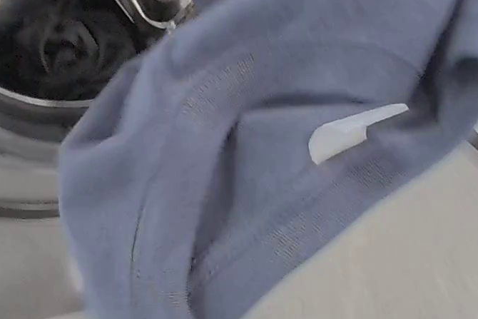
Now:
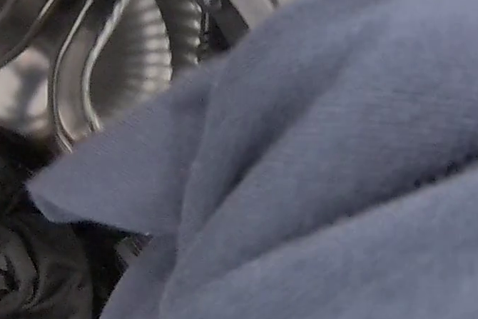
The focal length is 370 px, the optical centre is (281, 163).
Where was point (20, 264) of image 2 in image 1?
[88, 40]
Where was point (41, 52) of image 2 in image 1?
out of view
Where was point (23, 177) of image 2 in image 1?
out of view
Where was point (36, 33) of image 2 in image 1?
out of view
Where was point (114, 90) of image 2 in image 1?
out of view
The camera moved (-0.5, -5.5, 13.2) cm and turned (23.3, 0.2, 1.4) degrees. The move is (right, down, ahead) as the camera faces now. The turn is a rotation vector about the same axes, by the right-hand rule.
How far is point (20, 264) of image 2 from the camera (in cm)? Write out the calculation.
Match in image 1: (88, 40)
Lens distortion: too large to triangulate
Depth by eye ≈ 25.7 cm
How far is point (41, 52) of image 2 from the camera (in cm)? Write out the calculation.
Match in image 1: out of view, so can't triangulate
Depth by eye ≈ 32.0 cm
